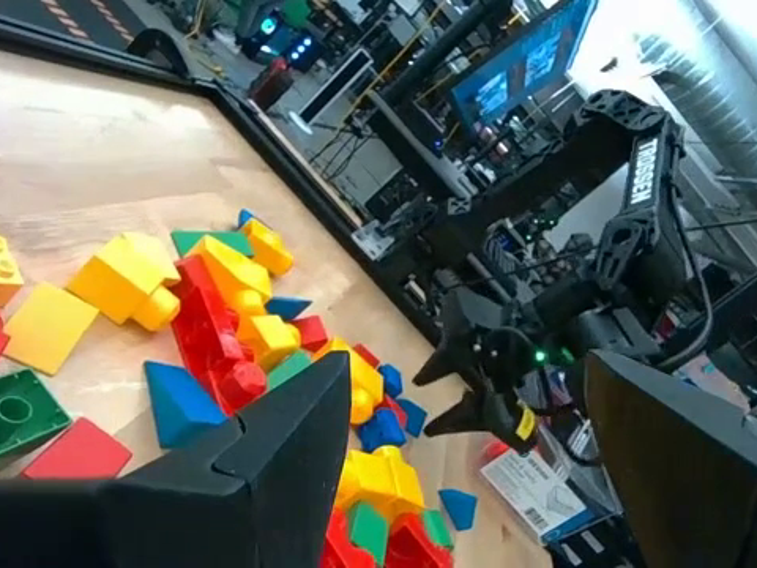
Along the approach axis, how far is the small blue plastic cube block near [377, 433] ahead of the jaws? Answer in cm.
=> 27.3 cm or so.
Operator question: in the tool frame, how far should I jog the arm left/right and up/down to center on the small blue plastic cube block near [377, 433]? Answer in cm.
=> Move 4.4 cm left and 20.9 cm down.
